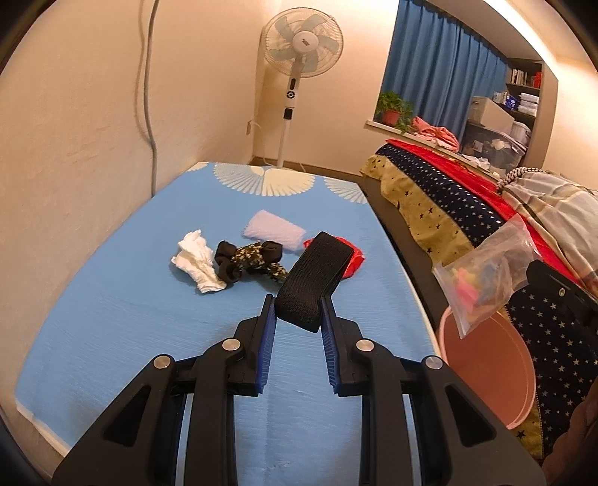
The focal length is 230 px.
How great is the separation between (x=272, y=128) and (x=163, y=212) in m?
1.30

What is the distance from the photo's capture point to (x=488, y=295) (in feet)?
0.39

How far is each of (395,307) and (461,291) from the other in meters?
0.15

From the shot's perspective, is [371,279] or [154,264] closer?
[154,264]

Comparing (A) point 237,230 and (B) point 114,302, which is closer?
(B) point 114,302

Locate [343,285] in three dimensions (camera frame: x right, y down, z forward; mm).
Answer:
(59, 56, 303)

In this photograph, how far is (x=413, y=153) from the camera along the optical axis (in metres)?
0.80

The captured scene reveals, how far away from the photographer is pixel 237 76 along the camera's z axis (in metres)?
0.70

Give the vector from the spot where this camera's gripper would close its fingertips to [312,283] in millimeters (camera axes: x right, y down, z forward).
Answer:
(7, -14, -5)

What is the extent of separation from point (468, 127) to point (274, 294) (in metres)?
2.81

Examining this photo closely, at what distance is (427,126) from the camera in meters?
1.53

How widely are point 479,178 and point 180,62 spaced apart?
1.21 m

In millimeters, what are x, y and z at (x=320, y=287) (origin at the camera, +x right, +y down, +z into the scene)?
(12, 24, 125)

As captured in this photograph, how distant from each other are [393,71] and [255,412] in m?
2.51

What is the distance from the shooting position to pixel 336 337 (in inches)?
3.28

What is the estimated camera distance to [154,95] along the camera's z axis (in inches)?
11.11

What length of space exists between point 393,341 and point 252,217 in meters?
0.28

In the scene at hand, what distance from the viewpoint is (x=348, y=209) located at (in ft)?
1.59

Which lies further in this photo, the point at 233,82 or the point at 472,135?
the point at 472,135

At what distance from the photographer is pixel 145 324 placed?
192mm

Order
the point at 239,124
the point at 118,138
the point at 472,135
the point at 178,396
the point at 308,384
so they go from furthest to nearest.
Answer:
the point at 472,135
the point at 239,124
the point at 118,138
the point at 308,384
the point at 178,396

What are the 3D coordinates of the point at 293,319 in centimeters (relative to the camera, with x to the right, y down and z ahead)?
(-0.3, 3.9, 11.4)

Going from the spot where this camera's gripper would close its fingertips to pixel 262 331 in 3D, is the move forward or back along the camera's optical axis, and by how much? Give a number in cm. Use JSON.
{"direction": "back", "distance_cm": 4.3}

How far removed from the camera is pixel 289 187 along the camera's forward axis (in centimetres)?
53.2

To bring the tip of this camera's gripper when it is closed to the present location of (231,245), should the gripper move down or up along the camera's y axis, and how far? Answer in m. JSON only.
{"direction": "up", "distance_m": 0.033}

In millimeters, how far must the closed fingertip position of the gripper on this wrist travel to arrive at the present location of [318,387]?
111

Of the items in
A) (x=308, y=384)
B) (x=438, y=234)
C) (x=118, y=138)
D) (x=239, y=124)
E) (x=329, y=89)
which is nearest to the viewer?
(x=308, y=384)
